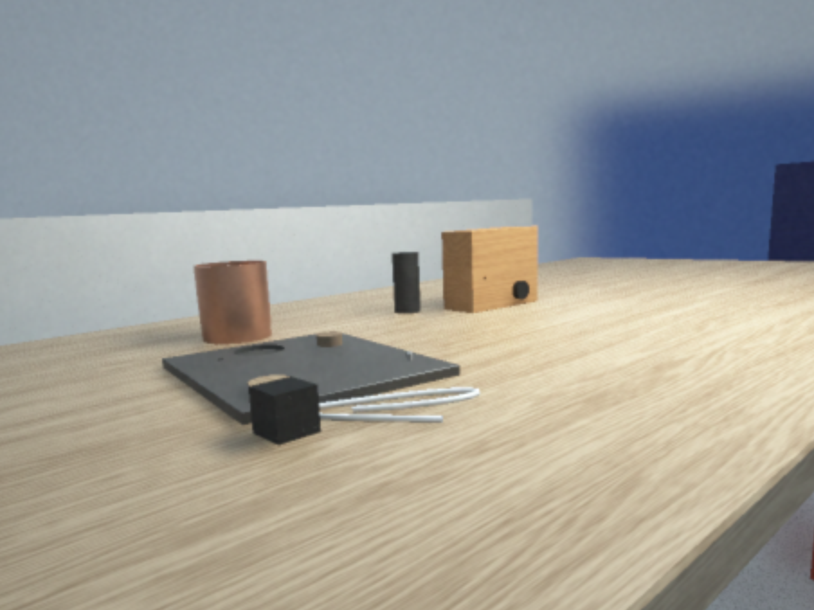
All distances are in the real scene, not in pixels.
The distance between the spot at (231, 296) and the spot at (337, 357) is 6.6 inches.
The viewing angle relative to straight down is 82 degrees.
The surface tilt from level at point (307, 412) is 90 degrees.
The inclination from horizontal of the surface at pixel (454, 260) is 90 degrees.
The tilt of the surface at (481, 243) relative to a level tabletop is 90 degrees.
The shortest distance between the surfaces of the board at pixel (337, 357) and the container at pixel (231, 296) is 2.0 inches.
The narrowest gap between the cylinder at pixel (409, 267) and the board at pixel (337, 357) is 6.0 inches.
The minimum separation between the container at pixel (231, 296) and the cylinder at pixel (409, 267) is 6.5 inches.
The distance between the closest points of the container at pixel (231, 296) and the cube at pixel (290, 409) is 10.6 inches.
